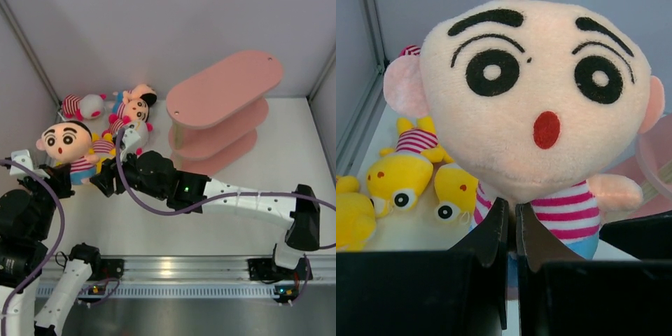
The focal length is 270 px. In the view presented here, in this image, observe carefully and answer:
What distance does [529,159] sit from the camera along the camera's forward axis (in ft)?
0.350

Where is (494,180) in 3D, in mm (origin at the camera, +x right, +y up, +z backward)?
(-4, -5, -114)

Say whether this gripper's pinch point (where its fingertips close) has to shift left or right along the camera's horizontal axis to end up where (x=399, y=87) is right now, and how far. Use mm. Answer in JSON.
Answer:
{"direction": "left", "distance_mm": 50}

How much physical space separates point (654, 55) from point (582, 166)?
744 mm

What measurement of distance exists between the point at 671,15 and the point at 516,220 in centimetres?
73.1

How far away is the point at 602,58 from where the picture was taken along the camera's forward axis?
0.109 metres

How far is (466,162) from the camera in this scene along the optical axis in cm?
11.5

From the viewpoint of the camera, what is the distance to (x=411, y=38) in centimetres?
70.3

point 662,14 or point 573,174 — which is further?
point 662,14

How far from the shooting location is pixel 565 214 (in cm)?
14.6

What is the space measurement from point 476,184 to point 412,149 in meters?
0.141

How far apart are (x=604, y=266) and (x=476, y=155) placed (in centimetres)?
8.2

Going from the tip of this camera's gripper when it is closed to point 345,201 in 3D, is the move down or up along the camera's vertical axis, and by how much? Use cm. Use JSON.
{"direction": "down", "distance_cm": 3.2}

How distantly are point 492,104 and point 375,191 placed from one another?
1.385ft

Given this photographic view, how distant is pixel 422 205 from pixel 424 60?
442 mm

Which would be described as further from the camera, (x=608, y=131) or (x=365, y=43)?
(x=365, y=43)

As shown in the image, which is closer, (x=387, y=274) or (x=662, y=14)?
(x=387, y=274)

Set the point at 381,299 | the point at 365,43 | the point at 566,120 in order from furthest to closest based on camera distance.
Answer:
1. the point at 365,43
2. the point at 566,120
3. the point at 381,299

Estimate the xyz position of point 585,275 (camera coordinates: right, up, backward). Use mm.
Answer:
(10, -13, -32)

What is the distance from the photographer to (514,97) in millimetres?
107

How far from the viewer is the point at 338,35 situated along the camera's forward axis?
54.0 cm

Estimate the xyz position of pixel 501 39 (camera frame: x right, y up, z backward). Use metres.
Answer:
(-0.001, 0.052, -0.110)

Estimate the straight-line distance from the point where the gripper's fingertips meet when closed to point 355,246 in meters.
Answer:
0.347

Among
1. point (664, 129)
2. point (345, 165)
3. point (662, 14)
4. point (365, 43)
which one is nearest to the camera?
point (664, 129)

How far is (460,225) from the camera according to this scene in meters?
0.514

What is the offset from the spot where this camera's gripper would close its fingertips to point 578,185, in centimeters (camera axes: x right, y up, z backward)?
(3.6, 1.0, 0.0)

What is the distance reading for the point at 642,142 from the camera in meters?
0.448
